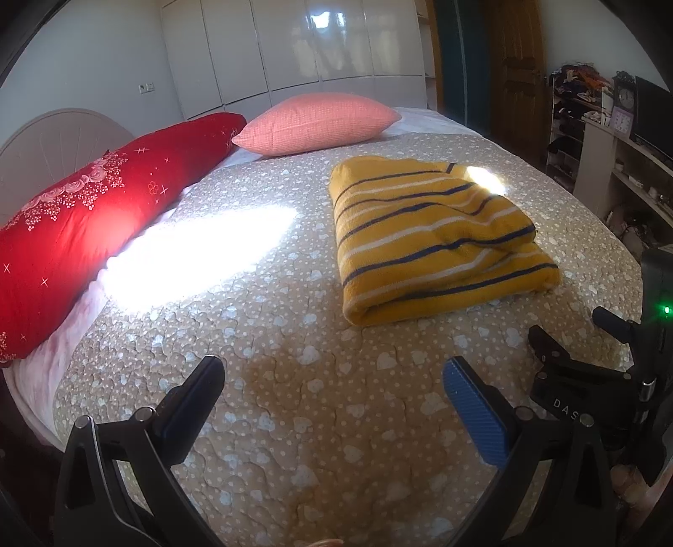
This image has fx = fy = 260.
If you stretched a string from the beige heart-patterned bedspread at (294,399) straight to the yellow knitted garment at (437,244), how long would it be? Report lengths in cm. Roughly 16.1 centimetres.
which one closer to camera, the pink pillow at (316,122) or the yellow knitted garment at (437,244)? The yellow knitted garment.
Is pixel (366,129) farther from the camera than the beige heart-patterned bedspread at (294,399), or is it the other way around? Pixel (366,129).
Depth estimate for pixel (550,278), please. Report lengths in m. Roughly 0.187 metres.
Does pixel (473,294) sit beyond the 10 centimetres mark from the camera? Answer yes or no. Yes.
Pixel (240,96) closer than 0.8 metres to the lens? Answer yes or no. No.
